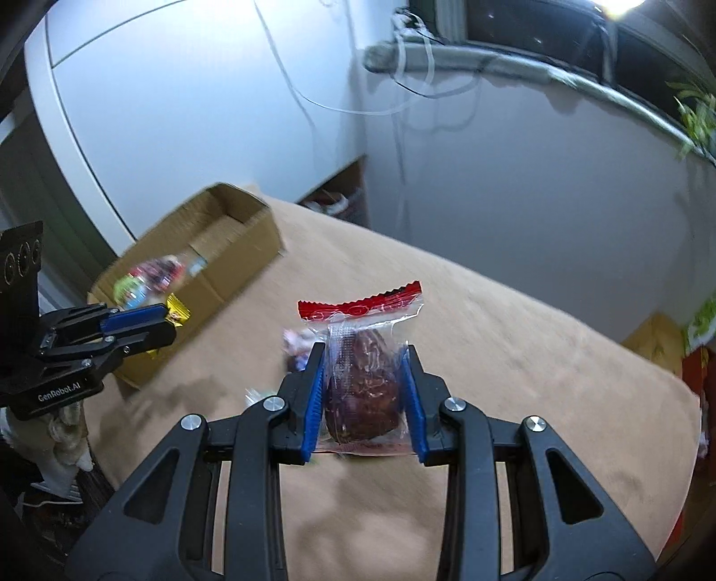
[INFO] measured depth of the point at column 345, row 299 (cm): 26.0
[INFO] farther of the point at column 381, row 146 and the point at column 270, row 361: point at column 381, row 146
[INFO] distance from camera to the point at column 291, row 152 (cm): 53.4
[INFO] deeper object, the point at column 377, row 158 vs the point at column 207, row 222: point at column 377, row 158
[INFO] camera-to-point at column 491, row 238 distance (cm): 66.8
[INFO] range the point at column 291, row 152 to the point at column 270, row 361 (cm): 47.1
